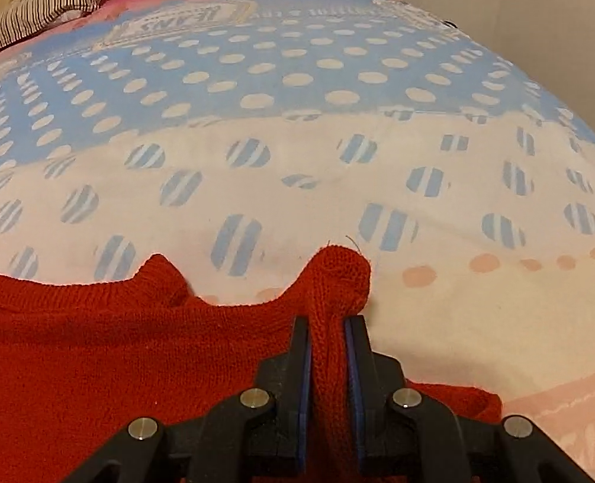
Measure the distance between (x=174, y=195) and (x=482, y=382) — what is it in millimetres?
185

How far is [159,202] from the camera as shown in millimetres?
201

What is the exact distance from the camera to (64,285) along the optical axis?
16.7cm

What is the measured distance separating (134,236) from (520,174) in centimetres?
25.0

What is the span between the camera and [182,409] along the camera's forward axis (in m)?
0.11

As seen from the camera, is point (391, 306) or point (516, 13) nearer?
point (391, 306)

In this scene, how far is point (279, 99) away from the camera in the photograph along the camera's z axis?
294mm

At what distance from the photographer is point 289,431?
0.224 ft

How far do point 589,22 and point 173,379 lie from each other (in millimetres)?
1426

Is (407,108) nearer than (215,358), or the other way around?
(215,358)

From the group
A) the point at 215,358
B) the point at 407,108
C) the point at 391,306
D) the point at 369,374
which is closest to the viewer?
the point at 369,374

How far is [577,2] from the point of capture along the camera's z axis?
77.0 centimetres

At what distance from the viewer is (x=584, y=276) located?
154 millimetres

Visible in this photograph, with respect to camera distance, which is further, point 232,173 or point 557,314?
point 232,173

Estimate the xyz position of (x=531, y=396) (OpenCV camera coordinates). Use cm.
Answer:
(9.1, 6.2, 11.3)

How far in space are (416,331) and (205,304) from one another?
0.292ft

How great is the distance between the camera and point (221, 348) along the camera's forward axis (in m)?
0.13

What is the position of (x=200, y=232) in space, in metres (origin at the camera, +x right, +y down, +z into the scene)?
(-0.050, -0.004, 0.185)

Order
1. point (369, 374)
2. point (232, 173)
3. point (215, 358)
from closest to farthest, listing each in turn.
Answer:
point (369, 374) < point (215, 358) < point (232, 173)

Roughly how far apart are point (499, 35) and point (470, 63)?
1314mm

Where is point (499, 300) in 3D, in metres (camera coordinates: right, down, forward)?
(0.092, 0.028, 0.147)

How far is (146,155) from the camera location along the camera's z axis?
23.4cm

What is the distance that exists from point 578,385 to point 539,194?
13.7cm
